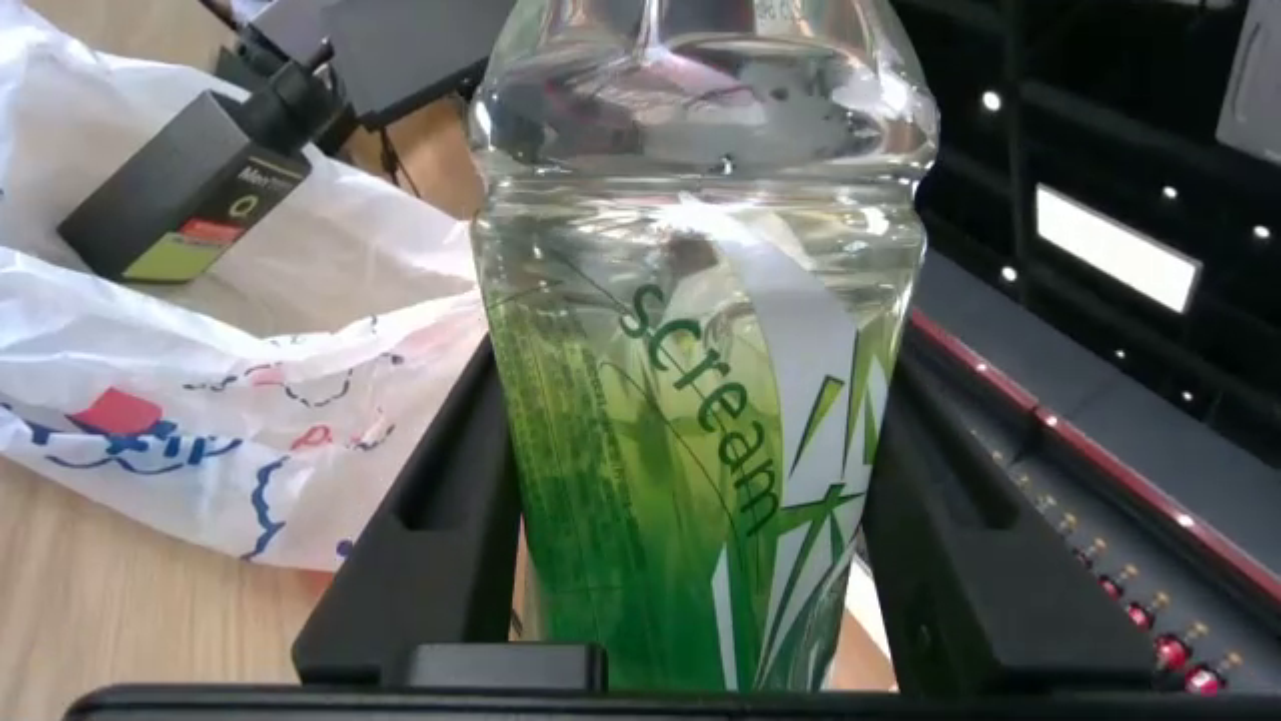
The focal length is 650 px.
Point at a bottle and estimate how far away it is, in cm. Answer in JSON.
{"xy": [701, 401], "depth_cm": 7.8}
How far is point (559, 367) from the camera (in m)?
0.082
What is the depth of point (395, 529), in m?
0.077
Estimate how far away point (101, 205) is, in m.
0.300
